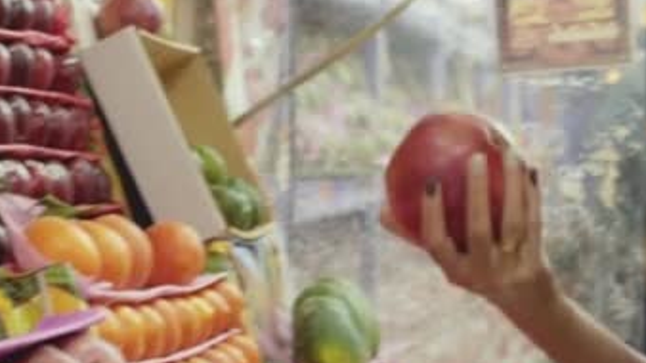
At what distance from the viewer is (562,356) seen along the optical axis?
1.75m

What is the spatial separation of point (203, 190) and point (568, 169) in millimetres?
3035

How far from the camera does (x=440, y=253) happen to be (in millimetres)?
1700

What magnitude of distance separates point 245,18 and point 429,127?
2.09 metres

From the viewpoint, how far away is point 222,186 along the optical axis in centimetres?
333

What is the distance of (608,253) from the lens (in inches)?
236

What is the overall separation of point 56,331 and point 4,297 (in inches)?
3.8

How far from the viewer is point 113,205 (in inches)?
116

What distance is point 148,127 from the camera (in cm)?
297

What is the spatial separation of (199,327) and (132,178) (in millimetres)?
469

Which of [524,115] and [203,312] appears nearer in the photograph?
[203,312]

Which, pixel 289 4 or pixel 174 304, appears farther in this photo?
pixel 289 4

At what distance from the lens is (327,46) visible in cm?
447

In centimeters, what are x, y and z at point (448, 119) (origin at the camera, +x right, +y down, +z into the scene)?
(17, -8, 204)

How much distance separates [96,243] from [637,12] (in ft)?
10.5

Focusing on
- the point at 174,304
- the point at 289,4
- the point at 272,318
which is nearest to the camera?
the point at 174,304

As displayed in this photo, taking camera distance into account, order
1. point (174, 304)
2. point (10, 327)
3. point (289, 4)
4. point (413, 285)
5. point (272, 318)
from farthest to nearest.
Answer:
point (413, 285) → point (289, 4) → point (272, 318) → point (174, 304) → point (10, 327)

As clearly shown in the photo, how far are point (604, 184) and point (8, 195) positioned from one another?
3701 millimetres

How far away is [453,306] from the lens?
546 cm

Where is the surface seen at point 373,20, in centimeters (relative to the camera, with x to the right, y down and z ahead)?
(16, -51, 480)

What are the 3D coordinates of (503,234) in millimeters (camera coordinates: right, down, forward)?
(198, 58, 1668)

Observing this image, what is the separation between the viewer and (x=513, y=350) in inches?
240
